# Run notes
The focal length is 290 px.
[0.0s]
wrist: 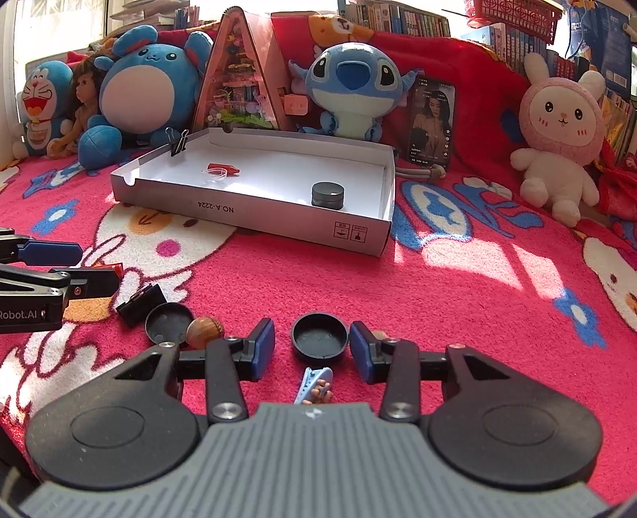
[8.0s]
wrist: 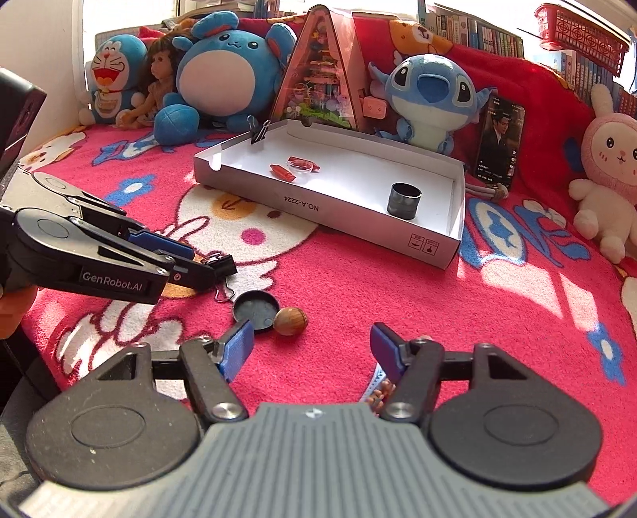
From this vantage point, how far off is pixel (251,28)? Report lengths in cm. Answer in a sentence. The camera is separated from pixel (251,28) by 44.7 cm.
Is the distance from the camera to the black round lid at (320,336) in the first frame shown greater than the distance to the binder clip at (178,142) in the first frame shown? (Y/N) N
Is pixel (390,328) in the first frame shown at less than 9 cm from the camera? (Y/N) N
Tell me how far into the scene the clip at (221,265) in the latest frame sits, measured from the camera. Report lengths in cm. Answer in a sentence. Measured from the camera, the clip at (221,265) in the latest frame is 21.8 cm away.
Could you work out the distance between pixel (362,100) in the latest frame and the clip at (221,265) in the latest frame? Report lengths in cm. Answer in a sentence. A string stretched from pixel (362,100) in the latest frame to the clip at (221,265) in the latest frame would measure 38.5 cm.
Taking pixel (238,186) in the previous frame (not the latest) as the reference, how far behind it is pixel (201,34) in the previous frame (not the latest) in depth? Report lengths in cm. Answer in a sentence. Taking pixel (238,186) in the previous frame (not the latest) as the reference, pixel (201,34) in the previous frame (not the latest) is farther away by 5.9 cm.
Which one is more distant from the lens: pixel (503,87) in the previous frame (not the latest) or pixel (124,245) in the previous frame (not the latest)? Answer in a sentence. For pixel (503,87) in the previous frame (not the latest) versus pixel (124,245) in the previous frame (not the latest), the deeper object is pixel (503,87) in the previous frame (not the latest).
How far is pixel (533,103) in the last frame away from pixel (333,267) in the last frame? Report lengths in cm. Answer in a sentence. The 3D distance between pixel (533,103) in the last frame and pixel (333,267) in the last frame comes to 48.2 cm.
